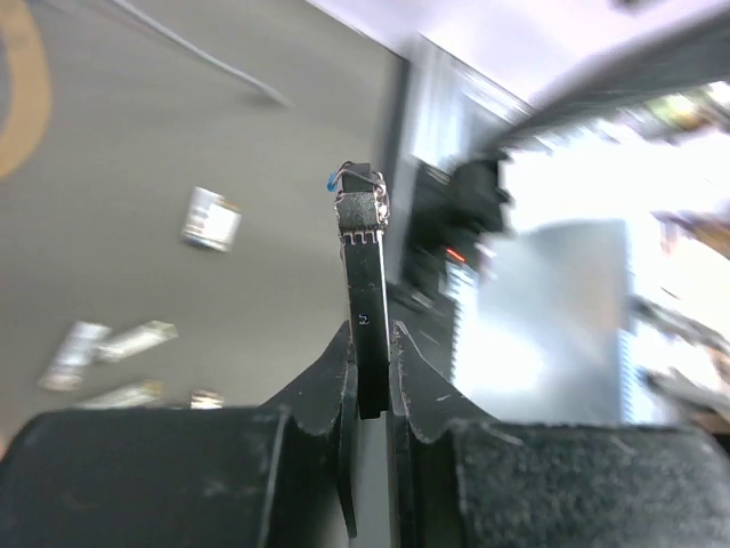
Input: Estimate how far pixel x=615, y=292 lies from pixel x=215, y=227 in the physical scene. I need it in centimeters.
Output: 68.3
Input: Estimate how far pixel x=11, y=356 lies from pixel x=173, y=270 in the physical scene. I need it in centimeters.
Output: 13.5
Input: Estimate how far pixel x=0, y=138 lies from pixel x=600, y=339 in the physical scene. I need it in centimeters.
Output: 80.2
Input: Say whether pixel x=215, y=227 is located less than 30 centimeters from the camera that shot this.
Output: No
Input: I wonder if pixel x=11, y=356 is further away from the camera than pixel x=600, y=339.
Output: No
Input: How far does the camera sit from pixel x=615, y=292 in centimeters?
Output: 78.1
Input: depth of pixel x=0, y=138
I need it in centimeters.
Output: 36.3
